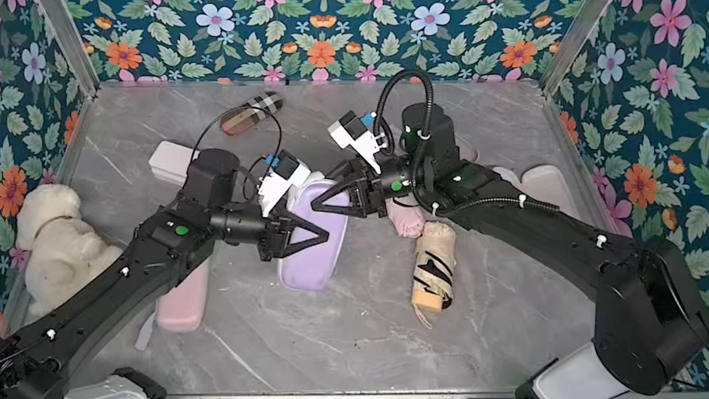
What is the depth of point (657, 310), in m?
0.479
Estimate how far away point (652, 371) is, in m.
0.439
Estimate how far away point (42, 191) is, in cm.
91.2
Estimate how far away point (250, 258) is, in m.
0.935
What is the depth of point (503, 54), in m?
1.199
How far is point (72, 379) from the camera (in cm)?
44.9
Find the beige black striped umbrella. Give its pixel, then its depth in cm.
(437, 242), 91.2 cm
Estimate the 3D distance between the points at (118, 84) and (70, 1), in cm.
24.5
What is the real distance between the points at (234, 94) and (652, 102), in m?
0.892
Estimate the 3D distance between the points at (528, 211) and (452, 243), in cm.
37.6
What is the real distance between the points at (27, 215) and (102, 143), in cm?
25.5
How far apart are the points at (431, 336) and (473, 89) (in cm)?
64.1
